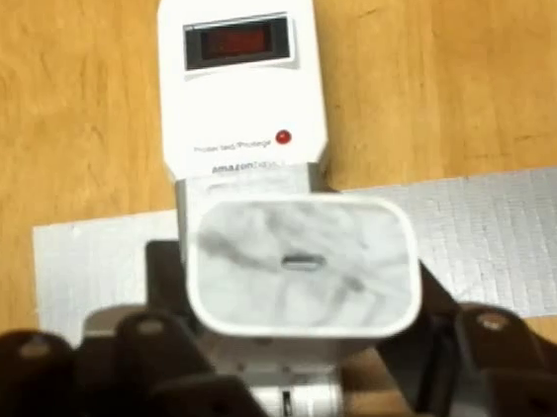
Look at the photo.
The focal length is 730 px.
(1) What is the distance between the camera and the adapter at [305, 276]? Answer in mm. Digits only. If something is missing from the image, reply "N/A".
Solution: 142
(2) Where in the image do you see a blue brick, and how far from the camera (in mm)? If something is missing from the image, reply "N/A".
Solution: N/A
